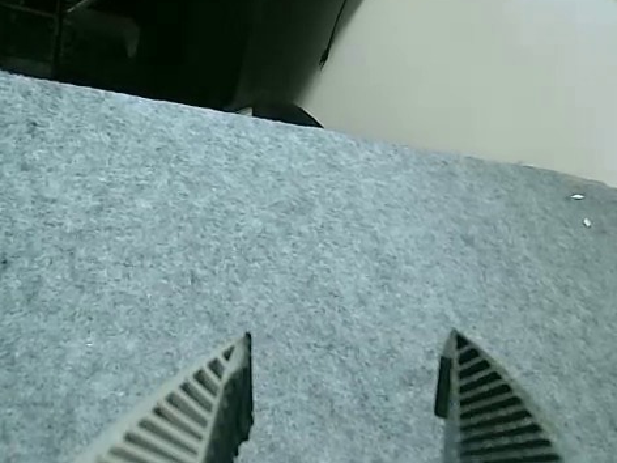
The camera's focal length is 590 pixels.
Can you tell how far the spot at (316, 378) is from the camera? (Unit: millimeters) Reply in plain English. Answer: The spot at (316, 378) is at a depth of 240 millimeters.
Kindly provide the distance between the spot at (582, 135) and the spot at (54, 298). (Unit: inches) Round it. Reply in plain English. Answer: Measured in 3D, the distance from the spot at (582, 135) to the spot at (54, 298) is 18 inches.
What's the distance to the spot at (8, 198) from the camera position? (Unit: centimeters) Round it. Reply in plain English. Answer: The distance from the camera to the spot at (8, 198) is 26 centimeters.
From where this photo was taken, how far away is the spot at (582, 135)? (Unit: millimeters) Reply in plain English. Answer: From the lens, the spot at (582, 135) is about 510 millimeters away.
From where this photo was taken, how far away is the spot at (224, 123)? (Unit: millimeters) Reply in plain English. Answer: Looking through the camera, the spot at (224, 123) is about 349 millimeters away.
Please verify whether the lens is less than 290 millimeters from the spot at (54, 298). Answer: yes
